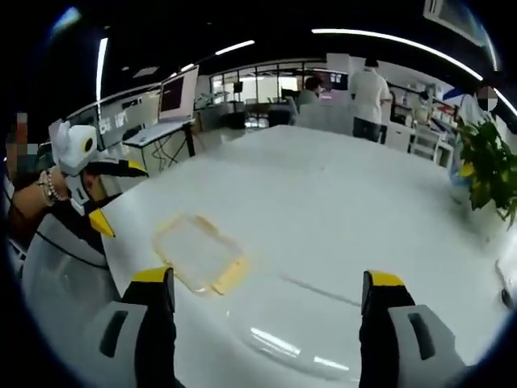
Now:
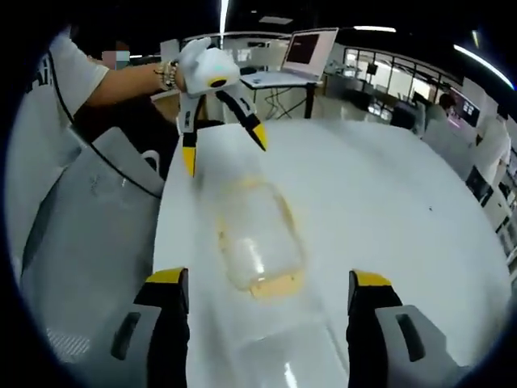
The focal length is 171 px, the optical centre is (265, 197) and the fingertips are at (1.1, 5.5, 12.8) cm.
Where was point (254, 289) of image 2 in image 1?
[216, 286]
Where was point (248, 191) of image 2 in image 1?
[170, 231]
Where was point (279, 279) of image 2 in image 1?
[230, 269]
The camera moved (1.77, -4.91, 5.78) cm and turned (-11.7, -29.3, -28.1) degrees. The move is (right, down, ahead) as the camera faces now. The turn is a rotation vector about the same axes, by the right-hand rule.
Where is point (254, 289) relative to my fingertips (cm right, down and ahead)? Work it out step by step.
Same point in image 1: (216, 286)
Lens distortion: large, but it has little effect on this depth
Corrected for the turn = (216, 286) rotated by (11.7, 29.3, 28.1) degrees = (278, 233)
Parallax in y = 233 - 289 = -56 px
Pixels from centre = 233 - 197 = 36 px
Depth = (focal length * move down - pixels from centre * move ahead) / parallax = (171 * (-4.91) - 36 * 5.78) / (-56) = (-839.61 - 208.08) / (-56) = -1047.69 / (-56) = 18.7 cm
Right of the camera: about -1.4 cm
Down from the camera: about 11.2 cm
From the fingertips = (right, down, depth) - fingertips = (-1.4, 11.2, 18.7) - (1.1, 5.5, 12.8) = (-2.5, 5.7, 5.9) cm
Is that point where the fingertips would close? no
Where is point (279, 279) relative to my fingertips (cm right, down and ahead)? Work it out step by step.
Same point in image 1: (230, 269)
Lens distortion: small
Corrected for the turn = (230, 269) rotated by (11.7, 29.3, 28.1) degrees = (296, 228)
Parallax in y = 228 - 279 = -51 px
Pixels from centre = 228 - 197 = 31 px
Depth = (focal length * move down - pixels from centre * move ahead) / parallax = (171 * (-4.91) - 31 * 5.78) / (-51) = (-839.61 - 179.18) / (-51) = -1018.79 / (-51) = 20.0 cm
Right of the camera: about 1.8 cm
Down from the camera: about 10.4 cm
From the fingertips = (right, down, depth) - fingertips = (1.8, 10.4, 20.0) - (1.1, 5.5, 12.8) = (0.7, 4.9, 7.2) cm
Is that point where the fingertips would close? no
